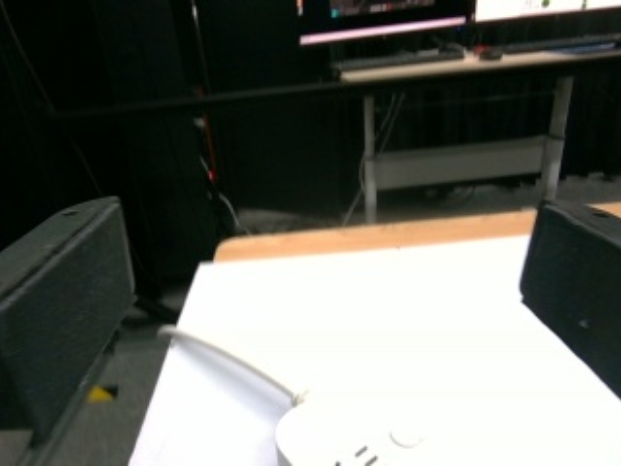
If you measured straight from the spot at pixel <214, 399> to the spot at pixel <294, 197> with a ruler, what would you get?

1.90 metres

If you measured straight from the spot at pixel <451, 136> to the spot at pixel <154, 292> with a ruler, what would you get?

1.58 metres

If you measured straight from the spot at pixel <72, 187> to the spot at pixel <429, 245> with a ruler, what would you get?

1.17 metres

Which is nearer in depth, the spot at pixel <429, 245> or the spot at pixel <214, 399>?

the spot at pixel <214, 399>

